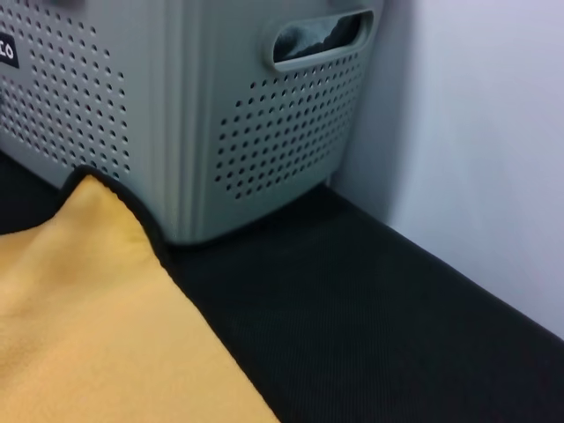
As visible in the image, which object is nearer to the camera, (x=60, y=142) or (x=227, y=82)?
(x=227, y=82)

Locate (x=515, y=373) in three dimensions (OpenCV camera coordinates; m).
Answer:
(0.132, 0.093, 0.312)

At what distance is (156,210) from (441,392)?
0.660ft

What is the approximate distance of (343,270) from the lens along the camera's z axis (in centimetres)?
37.0

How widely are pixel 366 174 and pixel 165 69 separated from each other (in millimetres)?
234

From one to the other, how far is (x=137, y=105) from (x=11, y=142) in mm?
161

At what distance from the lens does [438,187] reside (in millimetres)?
423

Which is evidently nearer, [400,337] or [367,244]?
[400,337]

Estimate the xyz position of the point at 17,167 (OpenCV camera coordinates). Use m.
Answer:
(-0.210, -0.035, 0.418)

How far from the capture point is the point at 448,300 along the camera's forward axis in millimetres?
360

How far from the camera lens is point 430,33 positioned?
1.279 ft

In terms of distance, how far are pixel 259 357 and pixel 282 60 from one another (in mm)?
181

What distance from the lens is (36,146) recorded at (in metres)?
0.389

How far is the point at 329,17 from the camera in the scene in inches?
13.28

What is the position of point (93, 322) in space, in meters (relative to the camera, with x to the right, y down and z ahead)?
(-0.101, 0.057, 0.280)

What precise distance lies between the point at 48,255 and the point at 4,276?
0.083 ft

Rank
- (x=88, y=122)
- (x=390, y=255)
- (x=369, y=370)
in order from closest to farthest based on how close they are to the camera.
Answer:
(x=369, y=370), (x=88, y=122), (x=390, y=255)

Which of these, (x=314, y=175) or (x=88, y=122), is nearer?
(x=88, y=122)

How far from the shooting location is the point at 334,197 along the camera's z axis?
0.458 m

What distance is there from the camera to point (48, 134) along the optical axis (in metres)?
0.369

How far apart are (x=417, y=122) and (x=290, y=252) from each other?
146 millimetres

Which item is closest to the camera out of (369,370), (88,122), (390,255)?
(369,370)

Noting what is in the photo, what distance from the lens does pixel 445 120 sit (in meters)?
0.401
